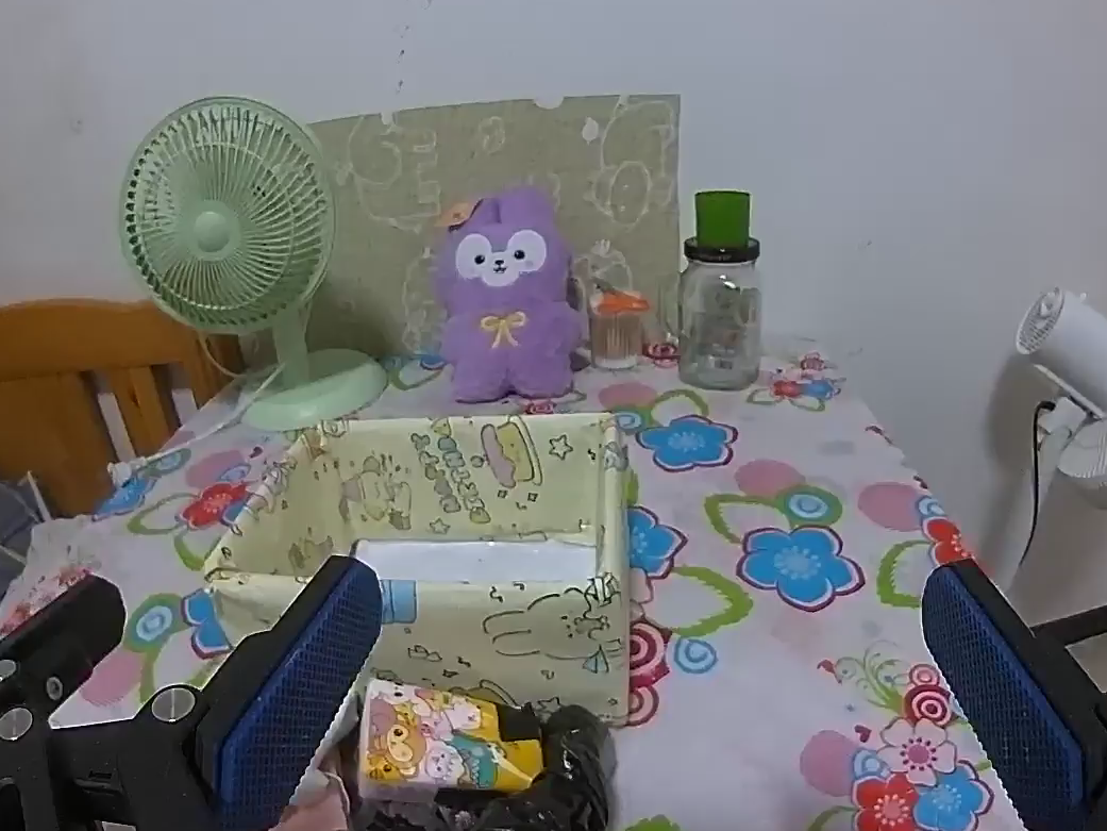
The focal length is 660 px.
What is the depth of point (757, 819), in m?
0.238
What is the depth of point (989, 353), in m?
0.806
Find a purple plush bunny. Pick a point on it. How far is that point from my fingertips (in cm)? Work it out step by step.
Where the fingertips would meet: at (655, 557), depth ≈ 12.9 cm
Purple plush bunny: at (509, 336), depth ≈ 61.0 cm
Ahead = object depth - fingertip depth = 61.0 - 12.9 = 48.1 cm
Right of the fingertips ≈ -13.3 cm
Down from the fingertips ≈ -7.4 cm
Total distance = sqrt(ahead^2 + right^2 + down^2) = sqrt(48.1^2 + (-13.3)^2 + (-7.4)^2) = 50.5 cm
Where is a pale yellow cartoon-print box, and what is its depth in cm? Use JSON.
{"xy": [546, 644], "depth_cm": 25.6}
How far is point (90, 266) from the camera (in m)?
0.649
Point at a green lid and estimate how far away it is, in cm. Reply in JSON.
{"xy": [722, 212], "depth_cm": 58.4}
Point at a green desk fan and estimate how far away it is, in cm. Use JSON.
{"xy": [227, 212], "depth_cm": 44.9}
